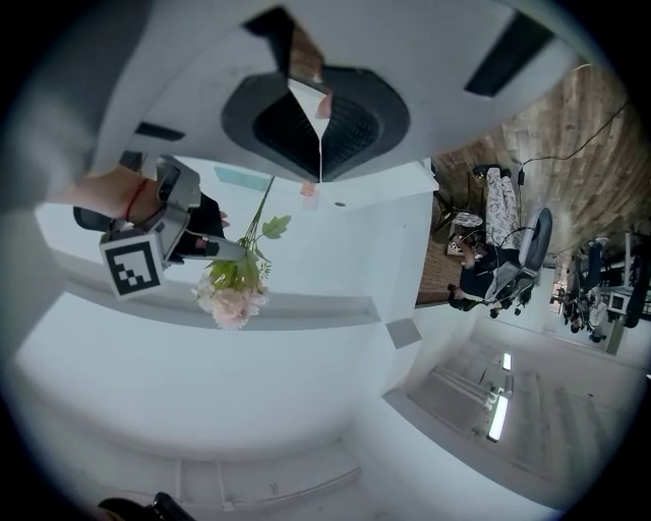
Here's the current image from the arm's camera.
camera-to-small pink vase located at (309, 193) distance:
0.46 m
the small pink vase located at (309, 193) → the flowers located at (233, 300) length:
0.38 m
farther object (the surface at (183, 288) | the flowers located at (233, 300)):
the surface at (183, 288)
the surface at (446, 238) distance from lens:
1.50 m
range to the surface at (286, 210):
0.82 m
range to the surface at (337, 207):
0.91 m
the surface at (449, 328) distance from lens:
2.12 m
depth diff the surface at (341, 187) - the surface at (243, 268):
0.40 m
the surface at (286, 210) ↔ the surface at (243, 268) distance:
0.66 m
